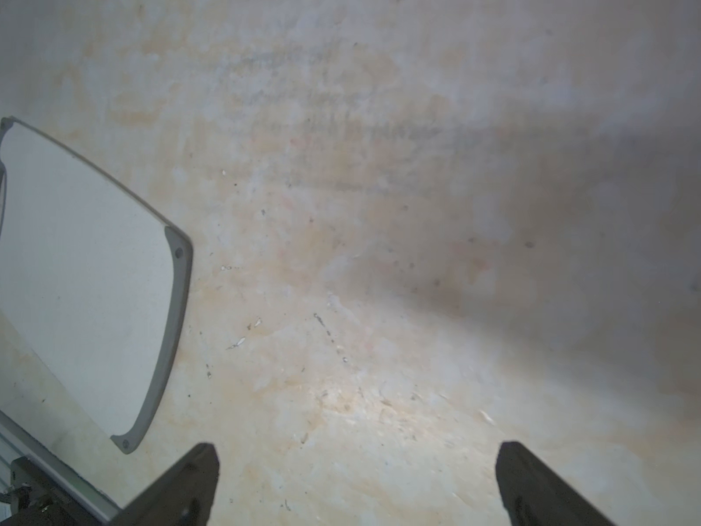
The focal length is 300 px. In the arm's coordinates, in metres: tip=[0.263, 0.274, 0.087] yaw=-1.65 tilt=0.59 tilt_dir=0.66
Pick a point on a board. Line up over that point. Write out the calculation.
Board: at (77, 274)
Spot straight below the gripper: (411, 367)
Gap right in the picture ≈ -0.321 m
Gap up in the picture ≈ 0.037 m
Picture right, in the arm's axes = (cos(yaw), sin(yaw)) = (cos(-1.65), sin(-1.65)) = (-0.079, -0.997)
Picture up, in the arm's axes = (-sin(yaw), cos(yaw)) = (0.997, -0.079)
Move = gap right · picture right + gap up · picture up = -0.321 · (-0.079, -0.997) + 0.037 · (0.997, -0.079) = (0.062, 0.317) m
New position = tip + move = (0.263, 0.274) + (0.062, 0.317) = (0.325, 0.591) m
Distance to move = √(0.062² + 0.317²) = 0.323 m
Lined up already (within 0.02 m)? 0.323 ≥ 0.02, so no
